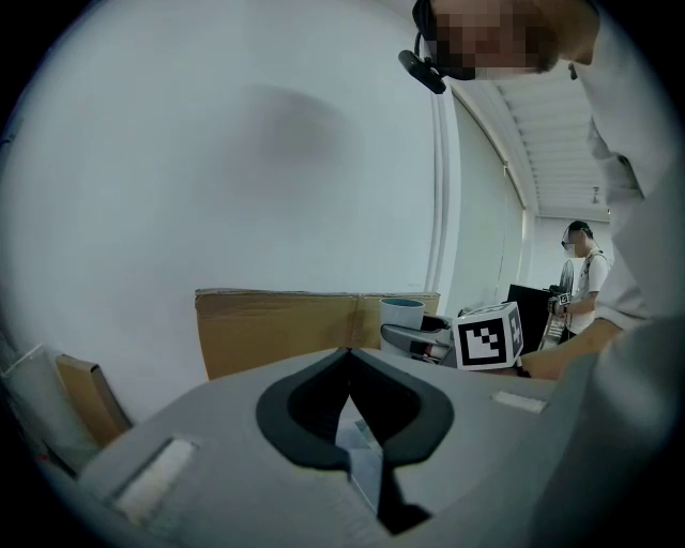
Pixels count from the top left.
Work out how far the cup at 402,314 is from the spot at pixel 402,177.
36.7cm

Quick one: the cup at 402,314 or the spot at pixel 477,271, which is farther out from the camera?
The spot at pixel 477,271

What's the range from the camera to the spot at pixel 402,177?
39.6cm

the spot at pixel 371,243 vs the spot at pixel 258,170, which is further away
The spot at pixel 371,243

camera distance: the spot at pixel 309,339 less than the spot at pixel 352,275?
Yes

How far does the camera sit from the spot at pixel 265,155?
24.6cm

